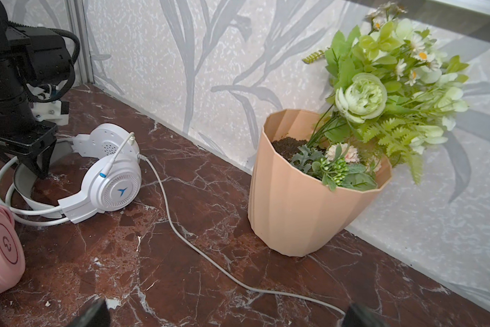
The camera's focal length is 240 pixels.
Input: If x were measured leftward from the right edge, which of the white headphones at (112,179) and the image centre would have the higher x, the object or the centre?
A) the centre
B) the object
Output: B
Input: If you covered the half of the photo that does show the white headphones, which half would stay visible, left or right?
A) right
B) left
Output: A
